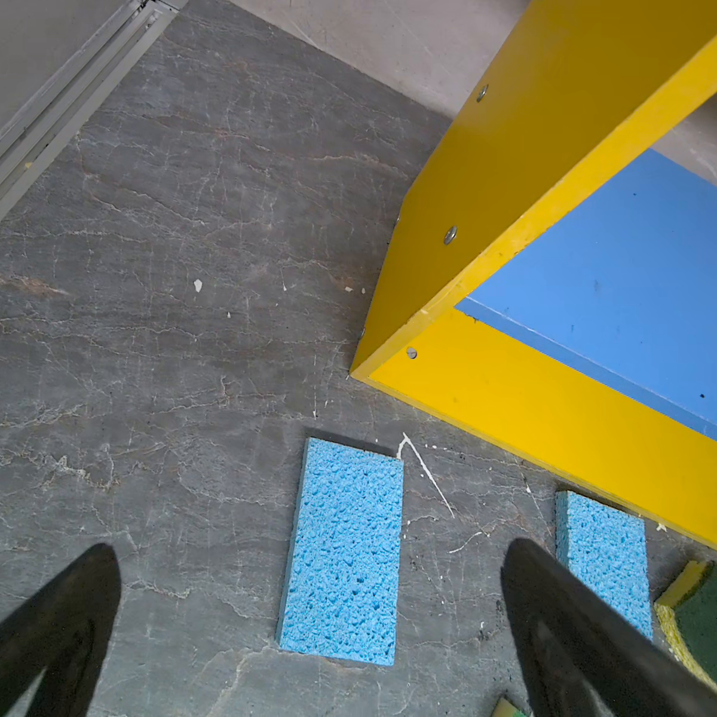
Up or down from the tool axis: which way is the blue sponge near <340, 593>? down
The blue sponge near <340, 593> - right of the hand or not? yes
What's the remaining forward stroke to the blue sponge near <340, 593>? 10.3 centimeters
